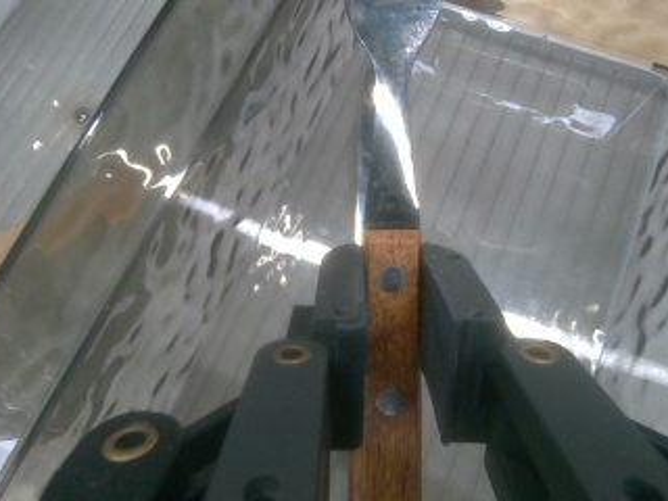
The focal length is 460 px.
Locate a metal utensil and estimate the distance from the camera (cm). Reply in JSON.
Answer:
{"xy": [389, 174], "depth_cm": 8.7}

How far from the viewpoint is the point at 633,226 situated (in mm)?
190

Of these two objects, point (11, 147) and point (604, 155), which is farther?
point (11, 147)

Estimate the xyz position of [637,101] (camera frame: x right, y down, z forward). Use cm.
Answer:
(14.3, -7.0, 20.7)

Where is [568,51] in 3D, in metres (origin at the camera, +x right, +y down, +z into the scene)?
(0.114, -0.097, 0.215)

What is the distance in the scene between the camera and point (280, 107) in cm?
20.8

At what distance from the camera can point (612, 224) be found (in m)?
0.193

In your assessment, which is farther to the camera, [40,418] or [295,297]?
[295,297]

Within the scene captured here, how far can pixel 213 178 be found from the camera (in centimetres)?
19.2

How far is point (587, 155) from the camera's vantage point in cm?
20.2

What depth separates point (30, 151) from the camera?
0.226m

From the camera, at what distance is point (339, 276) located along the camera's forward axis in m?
0.085

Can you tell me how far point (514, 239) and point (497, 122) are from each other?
0.187ft

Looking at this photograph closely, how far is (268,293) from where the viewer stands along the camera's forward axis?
19.6cm

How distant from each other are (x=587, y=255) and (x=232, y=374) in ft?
0.518

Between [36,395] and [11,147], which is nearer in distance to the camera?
[36,395]

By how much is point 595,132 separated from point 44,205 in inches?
8.67

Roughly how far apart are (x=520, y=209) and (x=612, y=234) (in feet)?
0.132
